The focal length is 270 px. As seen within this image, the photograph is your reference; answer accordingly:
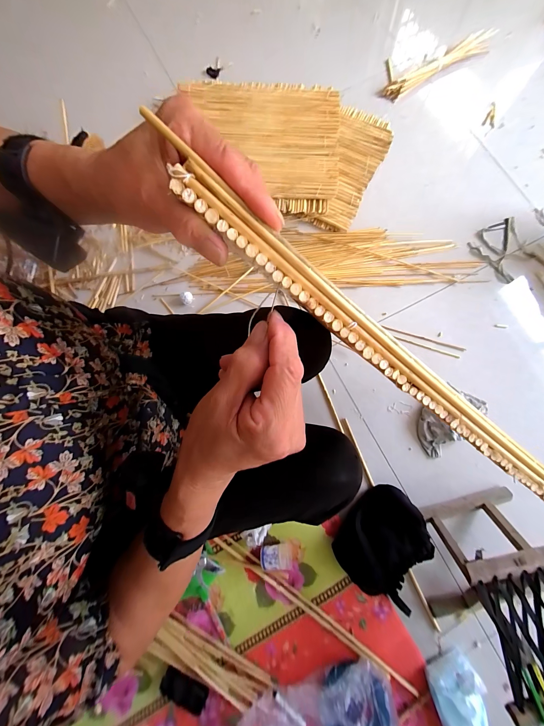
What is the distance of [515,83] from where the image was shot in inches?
36.10

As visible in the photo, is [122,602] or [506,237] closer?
[122,602]

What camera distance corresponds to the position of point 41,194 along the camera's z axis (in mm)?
230

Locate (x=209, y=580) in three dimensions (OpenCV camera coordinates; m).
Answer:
(-0.162, 0.570, 0.716)

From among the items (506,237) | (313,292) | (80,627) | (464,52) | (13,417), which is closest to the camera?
(313,292)

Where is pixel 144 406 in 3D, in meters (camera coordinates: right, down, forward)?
(-0.155, 0.053, 0.335)

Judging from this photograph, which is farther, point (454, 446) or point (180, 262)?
point (180, 262)

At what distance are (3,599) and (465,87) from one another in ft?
5.14

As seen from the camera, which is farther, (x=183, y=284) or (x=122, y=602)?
(x=183, y=284)

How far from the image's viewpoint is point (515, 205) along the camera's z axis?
85.3 cm

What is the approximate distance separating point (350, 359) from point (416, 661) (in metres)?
0.77

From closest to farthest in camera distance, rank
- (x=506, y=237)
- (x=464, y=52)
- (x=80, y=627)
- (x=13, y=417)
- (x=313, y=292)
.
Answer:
(x=313, y=292) < (x=13, y=417) < (x=80, y=627) < (x=506, y=237) < (x=464, y=52)

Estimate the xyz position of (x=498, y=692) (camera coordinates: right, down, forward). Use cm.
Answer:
(49.4, 71.6, 58.5)

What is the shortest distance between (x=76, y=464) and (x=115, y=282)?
2.432ft

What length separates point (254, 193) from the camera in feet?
0.52

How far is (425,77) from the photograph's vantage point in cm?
93.2

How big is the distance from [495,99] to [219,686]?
1.92 meters

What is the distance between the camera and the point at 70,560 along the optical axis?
0.22 metres

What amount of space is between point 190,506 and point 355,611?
72.0 centimetres

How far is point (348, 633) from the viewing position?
0.64 m

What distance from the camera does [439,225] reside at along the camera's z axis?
83.3cm

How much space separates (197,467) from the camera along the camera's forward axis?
192 mm

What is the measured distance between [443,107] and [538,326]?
0.80m
